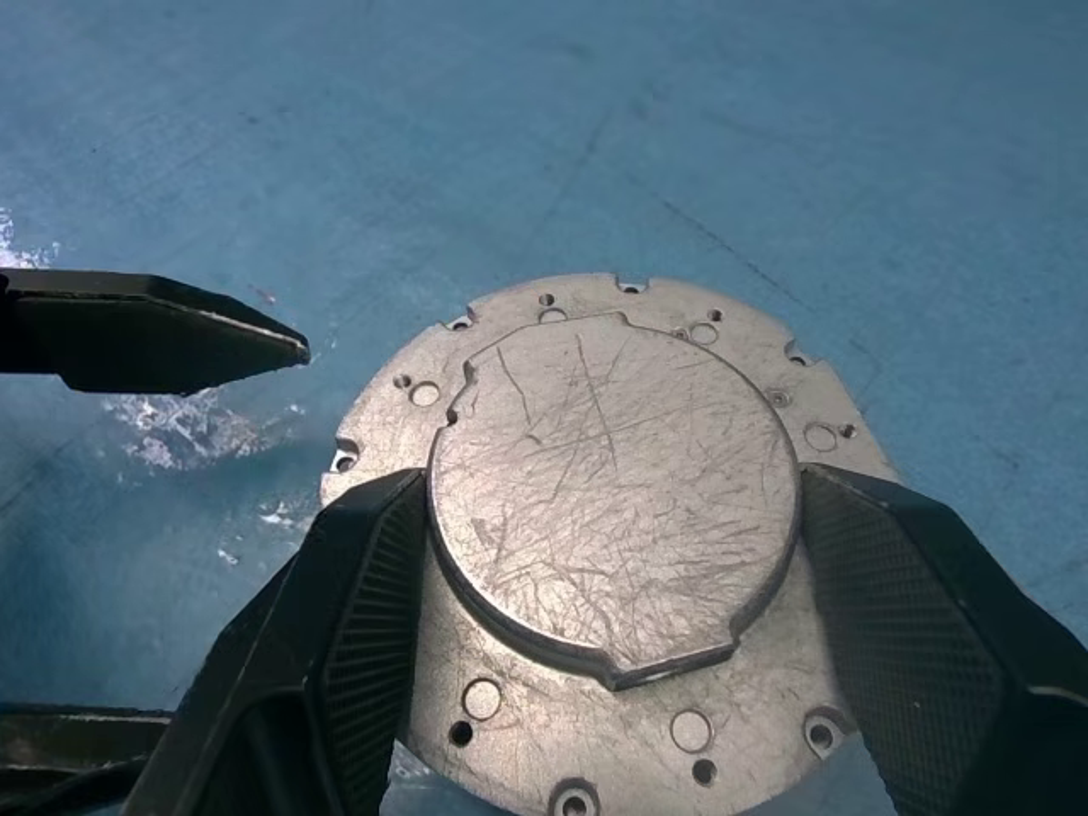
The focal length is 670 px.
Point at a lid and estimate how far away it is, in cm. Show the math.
Location: (612, 495)
Endpoints: (443, 429), (781, 571)
Size in pixels = √((781 - 443)² + (571 - 429)²) = 367 px
Actual size ≈ 5.4 cm
Distance = focal length · actual size / size in pixels = 670 · 5.4 / 367 = 9.9 cm
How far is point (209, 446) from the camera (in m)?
0.171
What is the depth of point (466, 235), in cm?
21.6
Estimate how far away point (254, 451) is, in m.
0.170
